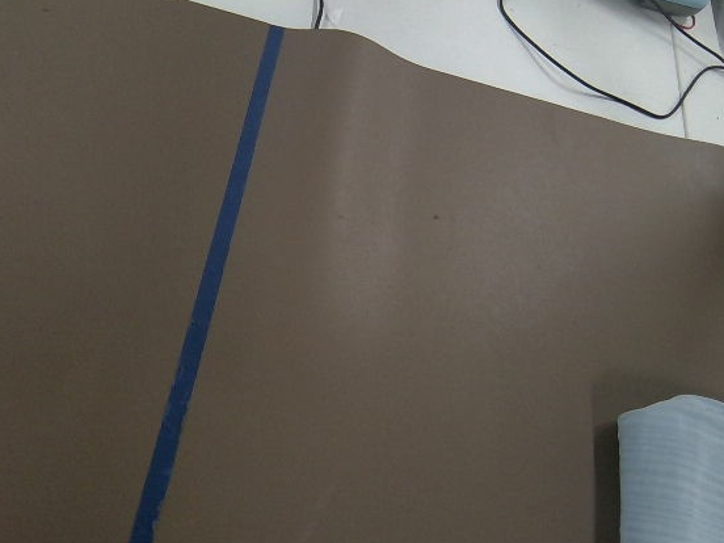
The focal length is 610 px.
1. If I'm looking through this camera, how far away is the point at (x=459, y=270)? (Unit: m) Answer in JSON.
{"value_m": 0.362}
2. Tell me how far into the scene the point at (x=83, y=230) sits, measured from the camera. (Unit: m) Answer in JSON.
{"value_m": 0.318}
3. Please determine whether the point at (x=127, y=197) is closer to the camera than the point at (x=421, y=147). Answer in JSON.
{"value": true}
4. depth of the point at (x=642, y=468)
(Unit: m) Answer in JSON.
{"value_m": 0.336}
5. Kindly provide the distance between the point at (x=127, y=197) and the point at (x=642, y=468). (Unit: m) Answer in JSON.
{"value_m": 0.319}
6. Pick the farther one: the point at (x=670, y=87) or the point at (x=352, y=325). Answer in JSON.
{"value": "point at (x=670, y=87)"}
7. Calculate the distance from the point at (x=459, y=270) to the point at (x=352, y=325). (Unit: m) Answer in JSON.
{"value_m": 0.076}
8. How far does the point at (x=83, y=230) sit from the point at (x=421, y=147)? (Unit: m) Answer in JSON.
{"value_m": 0.206}
